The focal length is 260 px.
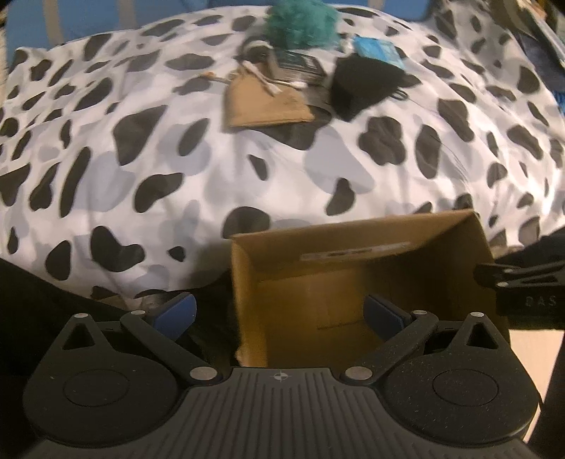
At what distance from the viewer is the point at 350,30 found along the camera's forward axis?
410mm

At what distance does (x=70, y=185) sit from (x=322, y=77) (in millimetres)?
360

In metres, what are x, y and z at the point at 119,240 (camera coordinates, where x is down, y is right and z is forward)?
(0.006, -0.179, 0.254)

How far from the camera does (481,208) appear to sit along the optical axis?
30.1cm

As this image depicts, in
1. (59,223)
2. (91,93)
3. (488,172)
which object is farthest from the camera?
(91,93)

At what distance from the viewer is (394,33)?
1.290ft

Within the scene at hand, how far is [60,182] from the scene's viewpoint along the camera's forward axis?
247mm

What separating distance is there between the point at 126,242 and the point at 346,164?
25.9 centimetres

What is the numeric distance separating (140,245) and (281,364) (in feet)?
0.73

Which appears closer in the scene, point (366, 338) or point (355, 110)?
point (355, 110)

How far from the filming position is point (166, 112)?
0.29 metres

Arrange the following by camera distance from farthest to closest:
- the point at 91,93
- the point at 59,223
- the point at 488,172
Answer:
the point at 91,93
the point at 488,172
the point at 59,223

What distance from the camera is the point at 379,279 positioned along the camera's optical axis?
347 millimetres

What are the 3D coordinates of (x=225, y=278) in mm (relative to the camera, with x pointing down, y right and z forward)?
(53, -68, 317)

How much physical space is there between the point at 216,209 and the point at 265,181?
0.190 ft

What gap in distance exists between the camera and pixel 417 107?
1.028 ft

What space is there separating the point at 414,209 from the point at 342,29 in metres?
0.42

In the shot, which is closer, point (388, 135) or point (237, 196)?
point (237, 196)

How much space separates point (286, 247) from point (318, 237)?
0.105 ft

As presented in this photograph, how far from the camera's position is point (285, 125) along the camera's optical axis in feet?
0.94

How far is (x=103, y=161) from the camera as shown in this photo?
25.6cm

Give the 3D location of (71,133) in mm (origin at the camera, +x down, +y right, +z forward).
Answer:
(-158, -323, 286)

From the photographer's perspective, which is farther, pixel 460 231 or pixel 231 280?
pixel 231 280
